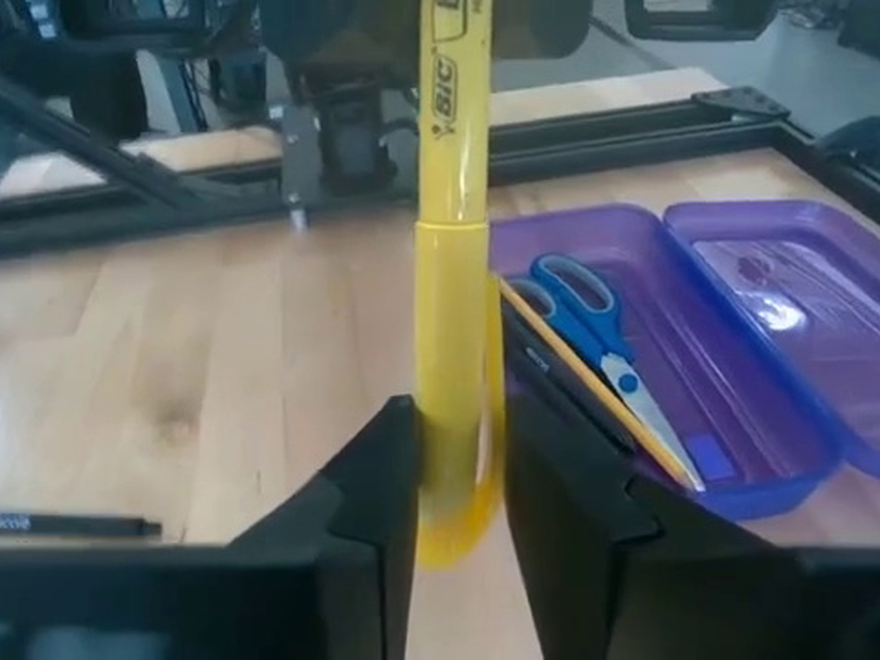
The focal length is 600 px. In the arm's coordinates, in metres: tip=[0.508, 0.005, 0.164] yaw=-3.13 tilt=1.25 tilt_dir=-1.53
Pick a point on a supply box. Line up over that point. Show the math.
Supply box: pixel (708, 369)
Going straight down, the gripper lands at: (468, 431)
Offset right in the image ≈ 0.143 m
Offset up in the image ≈ 0.171 m
Image right, in the arm's axes = (cos(yaw), sin(yaw)) = (cos(-3.13), sin(-3.13)) = (-1.000, -0.012)
Image up, in the arm's axes = (-sin(yaw), cos(yaw)) = (0.012, -1.000)
Move = offset right × image right + offset up × image up = 0.143 × (-1.000, -0.012) + 0.171 × (0.012, -1.000) = (-0.141, -0.173) m
Target = tip + move = (0.508, 0.005) + (-0.141, -0.173) = (0.367, -0.168) m
Length of the move = √((-0.141)² + (-0.173)²) = 0.223 m
Lined up already (within 0.02 m)? 0.223 ≥ 0.02, so no
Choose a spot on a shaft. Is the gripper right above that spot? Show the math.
Shaft: pixel (448, 109)
Going straight down, the gripper lands at: (468, 431)
Offset right in the image ≈ 0.000 m
Offset up in the image ≈ 0.013 m
Image right, in the arm's axes = (cos(yaw), sin(yaw)) = (cos(-3.13), sin(-3.13)) = (-1.000, -0.012)
Image up, in the arm's axes = (-sin(yaw), cos(yaw)) = (0.012, -1.000)
Move = offset right × image right + offset up × image up = 0.000 × (-1.000, -0.012) + 0.013 × (0.012, -1.000) = (0.000, -0.013) m
Target = tip + move = (0.508, 0.005) + (0.000, -0.013) = (0.508, -0.008) m
Length of the move = √(0.000² + (-0.013)²) = 0.013 m
Lined up (within 0.02 m)? 0.013 < 0.02, so yes
